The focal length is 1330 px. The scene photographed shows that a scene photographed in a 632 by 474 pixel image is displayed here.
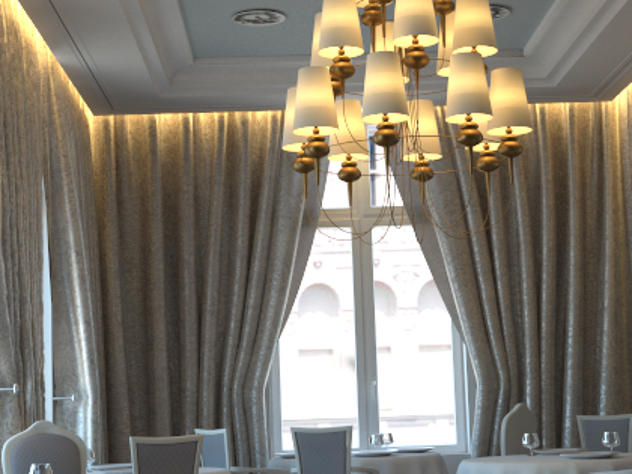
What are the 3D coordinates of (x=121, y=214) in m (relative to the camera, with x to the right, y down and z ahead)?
(-1.86, -0.22, 12.73)

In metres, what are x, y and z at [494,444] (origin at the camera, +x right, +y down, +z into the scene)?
(1.63, 1.90, 12.24)

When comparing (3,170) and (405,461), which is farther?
(405,461)

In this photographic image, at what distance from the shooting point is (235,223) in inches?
495

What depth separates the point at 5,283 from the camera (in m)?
8.59

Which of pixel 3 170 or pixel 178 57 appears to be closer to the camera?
pixel 3 170

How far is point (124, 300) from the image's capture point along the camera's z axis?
12645 mm

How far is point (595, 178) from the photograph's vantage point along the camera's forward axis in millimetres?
12857

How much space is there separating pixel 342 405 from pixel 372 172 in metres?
3.43

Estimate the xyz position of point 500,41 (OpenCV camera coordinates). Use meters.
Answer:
(1.59, -1.68, 11.48)

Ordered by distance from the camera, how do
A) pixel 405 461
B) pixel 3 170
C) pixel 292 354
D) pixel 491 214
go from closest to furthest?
pixel 3 170, pixel 405 461, pixel 491 214, pixel 292 354

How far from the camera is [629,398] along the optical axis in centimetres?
1264

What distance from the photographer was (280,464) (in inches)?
434

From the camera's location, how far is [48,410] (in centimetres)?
1117

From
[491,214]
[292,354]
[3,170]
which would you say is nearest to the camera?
[3,170]

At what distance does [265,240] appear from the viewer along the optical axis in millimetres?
12483

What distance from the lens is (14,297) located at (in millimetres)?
8884

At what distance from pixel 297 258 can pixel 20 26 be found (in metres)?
4.05

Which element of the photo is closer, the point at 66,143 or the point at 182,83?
the point at 66,143

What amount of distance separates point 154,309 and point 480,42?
5715 mm

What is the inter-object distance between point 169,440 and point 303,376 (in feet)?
36.0

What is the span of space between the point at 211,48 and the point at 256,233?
1.95 m

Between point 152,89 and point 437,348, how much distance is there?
876cm
